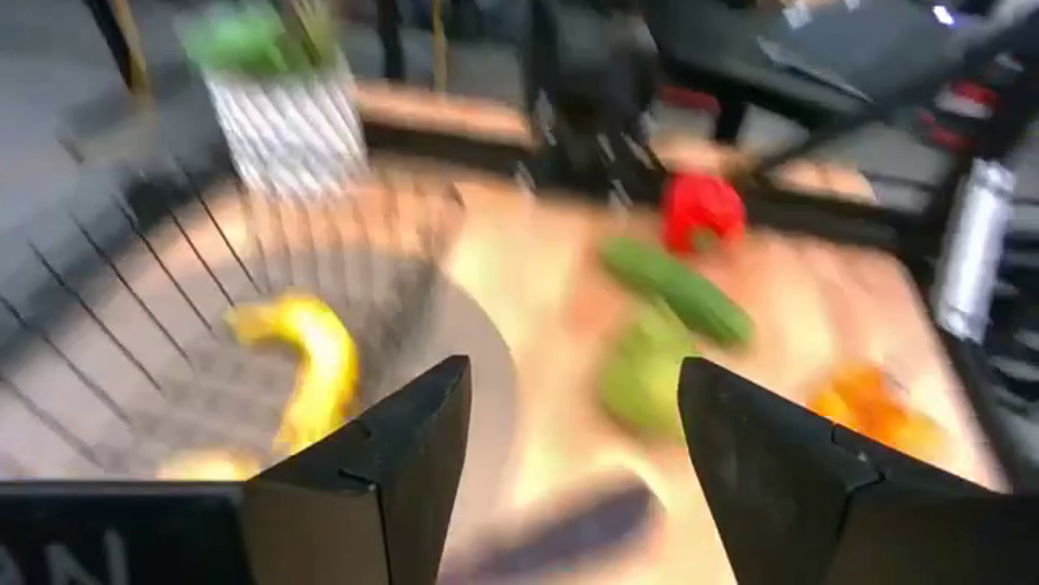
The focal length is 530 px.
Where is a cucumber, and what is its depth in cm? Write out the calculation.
Position in the image: (677, 291)
Edges: (608, 243), (749, 337)
Span in pixels = √((749 - 608)² + (337 - 243)²) = 169 px
True span ≈ 14.9 cm
Depth = focal length × true span / span in pixels = 530 × 14.9 / 169 = 46.7 cm
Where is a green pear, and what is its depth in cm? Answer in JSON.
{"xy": [638, 369], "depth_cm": 35.4}
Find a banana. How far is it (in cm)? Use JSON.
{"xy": [314, 366], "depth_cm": 36.8}
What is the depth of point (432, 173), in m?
0.621
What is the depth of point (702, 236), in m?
0.496
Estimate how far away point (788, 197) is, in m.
0.575
